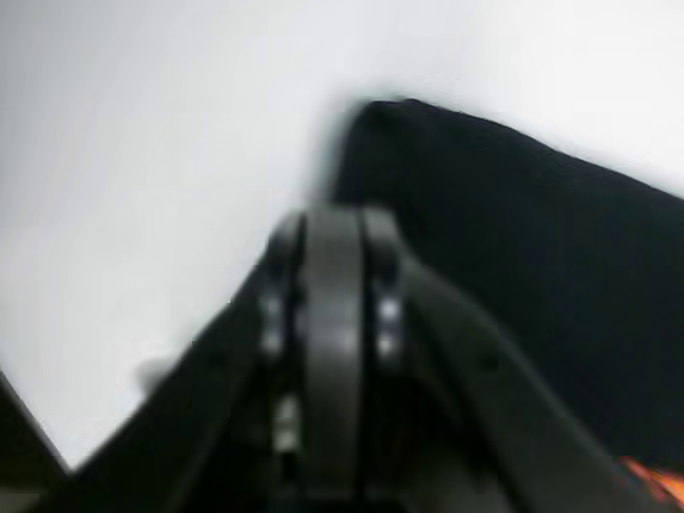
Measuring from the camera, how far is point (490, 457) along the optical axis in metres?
0.068

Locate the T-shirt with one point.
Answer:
[632, 290]

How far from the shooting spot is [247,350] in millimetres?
85

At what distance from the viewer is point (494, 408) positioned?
73 millimetres

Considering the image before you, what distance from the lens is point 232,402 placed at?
0.076m
